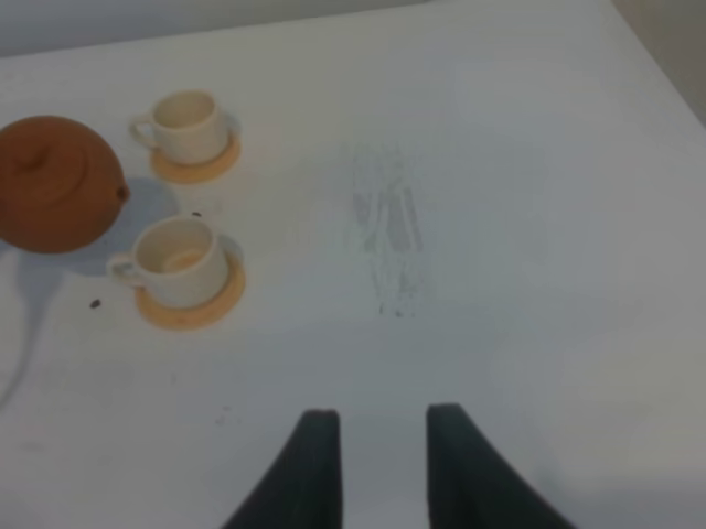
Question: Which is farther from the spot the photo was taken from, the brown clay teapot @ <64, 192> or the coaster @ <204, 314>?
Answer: The coaster.

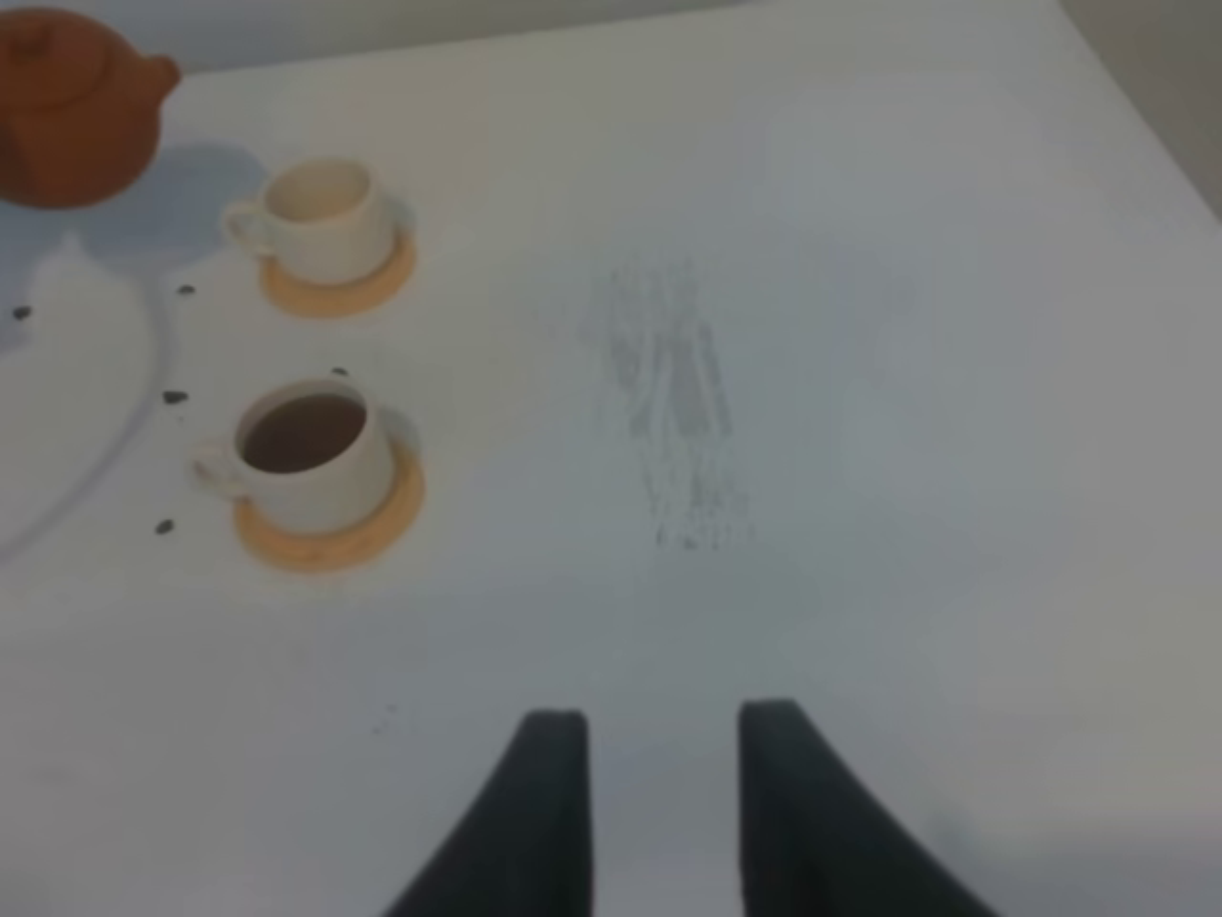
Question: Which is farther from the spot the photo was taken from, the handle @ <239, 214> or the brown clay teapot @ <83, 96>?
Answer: The handle.

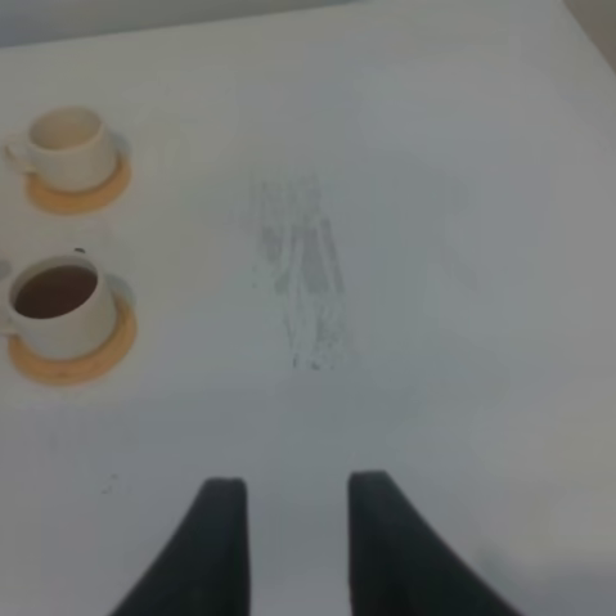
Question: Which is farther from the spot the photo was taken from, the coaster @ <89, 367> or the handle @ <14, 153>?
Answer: The handle.

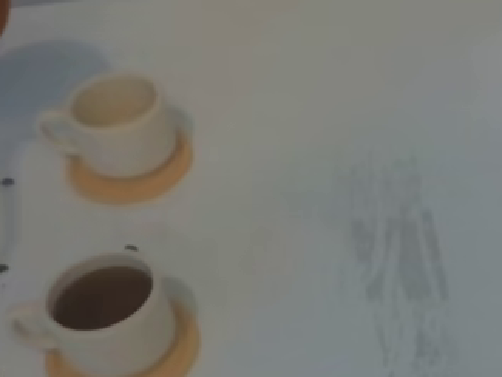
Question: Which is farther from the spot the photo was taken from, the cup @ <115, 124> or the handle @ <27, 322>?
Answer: The cup.

